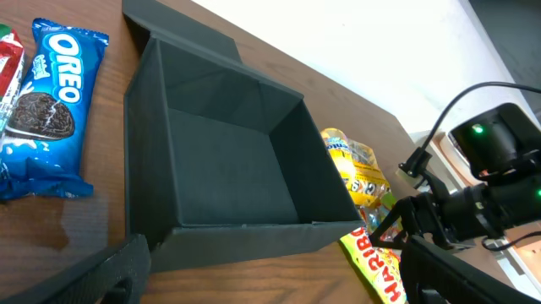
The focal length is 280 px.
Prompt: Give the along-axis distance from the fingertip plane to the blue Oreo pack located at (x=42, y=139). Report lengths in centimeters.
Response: 8.4

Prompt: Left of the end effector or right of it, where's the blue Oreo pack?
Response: left

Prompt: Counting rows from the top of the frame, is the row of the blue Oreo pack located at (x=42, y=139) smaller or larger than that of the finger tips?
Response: smaller

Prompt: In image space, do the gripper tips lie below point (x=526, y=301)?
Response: no

